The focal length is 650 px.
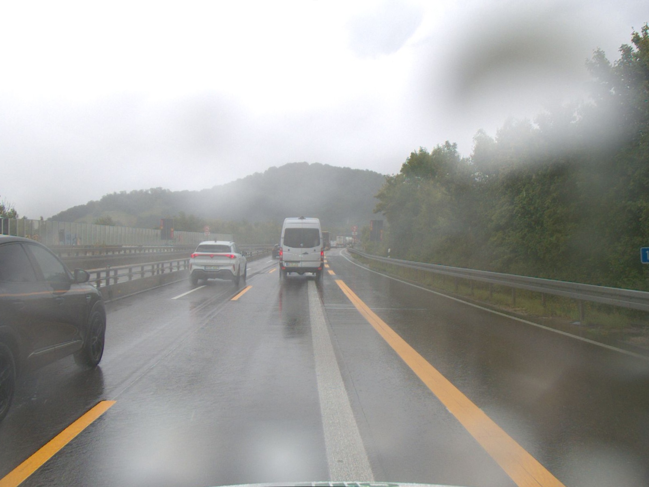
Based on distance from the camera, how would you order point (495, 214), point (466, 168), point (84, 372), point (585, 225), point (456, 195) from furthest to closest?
point (456, 195)
point (466, 168)
point (495, 214)
point (585, 225)
point (84, 372)

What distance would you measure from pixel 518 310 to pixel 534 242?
938 centimetres

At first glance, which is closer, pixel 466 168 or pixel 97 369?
pixel 97 369

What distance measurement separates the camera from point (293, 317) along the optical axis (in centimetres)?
2797

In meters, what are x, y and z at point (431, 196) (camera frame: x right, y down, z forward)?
(7.93, -3.31, 48.59)

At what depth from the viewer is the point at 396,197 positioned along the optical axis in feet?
197

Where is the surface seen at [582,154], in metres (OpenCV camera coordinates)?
(8.84, -2.90, 22.62)

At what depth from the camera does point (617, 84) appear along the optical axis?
19.2m

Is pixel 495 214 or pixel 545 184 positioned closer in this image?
pixel 545 184

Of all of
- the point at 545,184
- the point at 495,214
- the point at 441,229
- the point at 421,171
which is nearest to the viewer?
the point at 545,184

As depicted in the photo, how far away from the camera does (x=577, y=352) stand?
14.0 m

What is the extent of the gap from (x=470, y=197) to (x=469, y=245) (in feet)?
10.6

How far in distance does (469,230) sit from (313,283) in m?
14.1

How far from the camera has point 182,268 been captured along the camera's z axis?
26.7 m

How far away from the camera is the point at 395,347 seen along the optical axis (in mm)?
10241

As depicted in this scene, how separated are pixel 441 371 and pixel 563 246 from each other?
1541cm

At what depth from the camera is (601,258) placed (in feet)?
64.3

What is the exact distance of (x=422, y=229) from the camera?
53298mm

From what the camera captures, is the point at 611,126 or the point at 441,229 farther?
the point at 441,229

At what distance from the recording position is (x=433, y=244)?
4509 centimetres

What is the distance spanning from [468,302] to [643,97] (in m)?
6.72

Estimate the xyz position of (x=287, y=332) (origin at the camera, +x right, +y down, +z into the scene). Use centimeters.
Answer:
(-158, 361, 2794)

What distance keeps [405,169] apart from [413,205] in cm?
360
